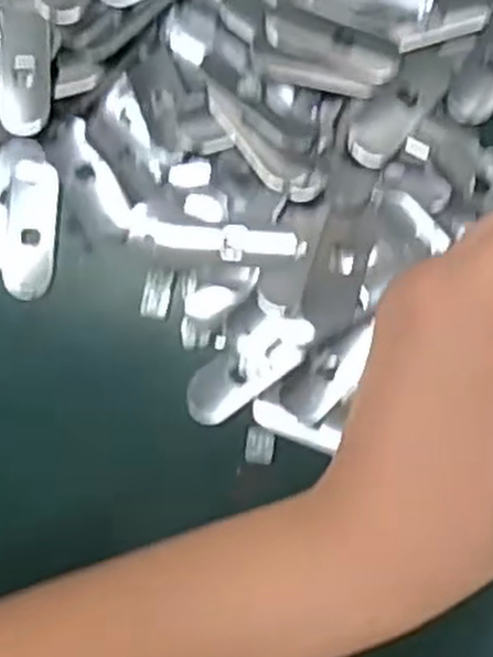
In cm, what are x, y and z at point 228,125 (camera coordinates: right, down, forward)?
(-0.6, -7.3, 31.0)

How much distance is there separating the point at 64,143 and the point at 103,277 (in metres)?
0.053

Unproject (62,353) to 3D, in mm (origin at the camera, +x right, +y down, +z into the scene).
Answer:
(-69, 9, 337)

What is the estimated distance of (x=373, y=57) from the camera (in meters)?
0.313

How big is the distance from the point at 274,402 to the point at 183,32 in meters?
0.141

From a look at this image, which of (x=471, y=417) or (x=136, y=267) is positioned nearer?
(x=471, y=417)

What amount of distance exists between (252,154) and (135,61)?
0.061 m

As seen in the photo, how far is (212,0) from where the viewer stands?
32.1cm

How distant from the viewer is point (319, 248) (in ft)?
1.026

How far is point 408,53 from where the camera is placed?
1.030ft

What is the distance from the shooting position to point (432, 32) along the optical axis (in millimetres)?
314

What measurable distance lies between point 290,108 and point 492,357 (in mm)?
149

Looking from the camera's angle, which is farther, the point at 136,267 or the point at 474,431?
the point at 136,267

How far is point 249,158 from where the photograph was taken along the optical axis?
12.22 inches

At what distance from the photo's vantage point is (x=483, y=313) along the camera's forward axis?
19.7 centimetres

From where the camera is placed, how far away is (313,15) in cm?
31.4

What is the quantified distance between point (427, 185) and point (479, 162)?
2.1cm

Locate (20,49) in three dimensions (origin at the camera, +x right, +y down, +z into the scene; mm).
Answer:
(-85, -106, 332)

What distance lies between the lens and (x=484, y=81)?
31.3 cm

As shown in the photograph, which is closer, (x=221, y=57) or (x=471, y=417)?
(x=471, y=417)
